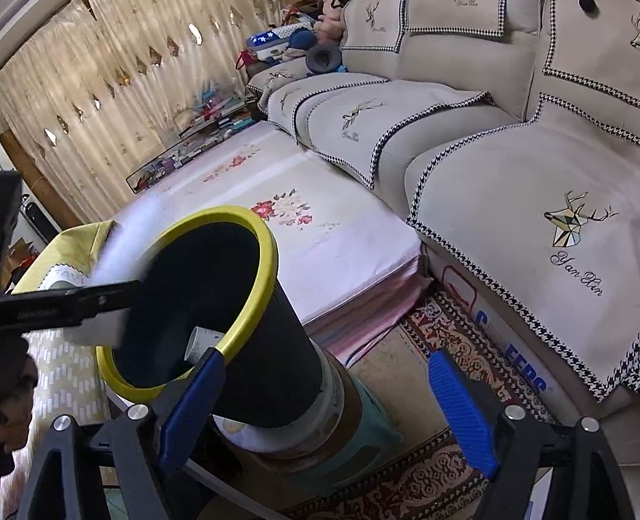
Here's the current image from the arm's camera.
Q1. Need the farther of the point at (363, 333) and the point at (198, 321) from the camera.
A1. point at (363, 333)

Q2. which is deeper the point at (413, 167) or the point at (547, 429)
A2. point at (413, 167)

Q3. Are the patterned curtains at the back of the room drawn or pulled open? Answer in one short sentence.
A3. The curtains are drawn.

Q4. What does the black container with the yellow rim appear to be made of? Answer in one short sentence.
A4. It appears to be made of plastic.

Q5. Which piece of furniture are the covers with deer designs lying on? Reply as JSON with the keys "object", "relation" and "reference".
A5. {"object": "covers with deer designs", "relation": "on", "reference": "sofa"}

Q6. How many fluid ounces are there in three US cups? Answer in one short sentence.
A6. Three US cups hold 24 US fluid ounces.

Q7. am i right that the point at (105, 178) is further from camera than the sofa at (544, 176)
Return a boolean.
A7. True

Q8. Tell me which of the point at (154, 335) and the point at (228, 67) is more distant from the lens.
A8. point at (228, 67)

